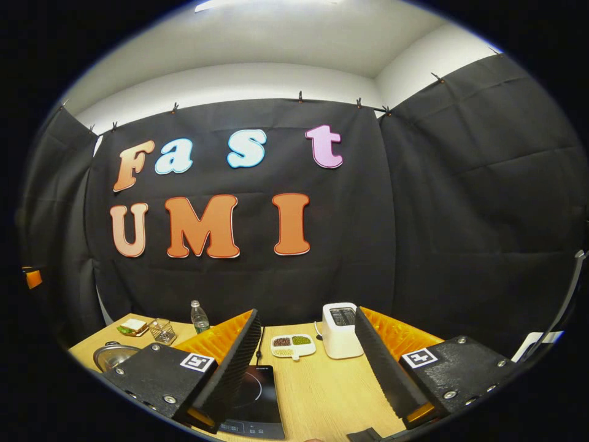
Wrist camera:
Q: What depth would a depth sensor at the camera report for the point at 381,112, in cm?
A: 119.6 centimetres.
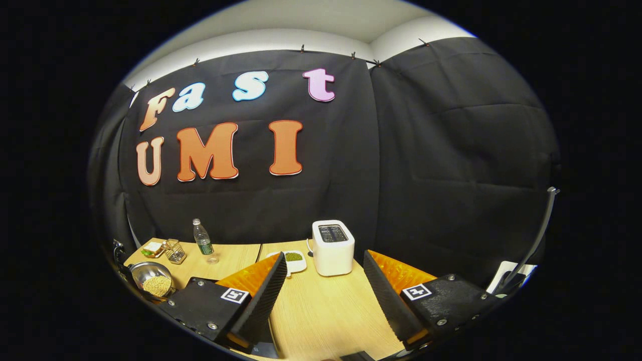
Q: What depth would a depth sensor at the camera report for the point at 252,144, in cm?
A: 73.9 centimetres.
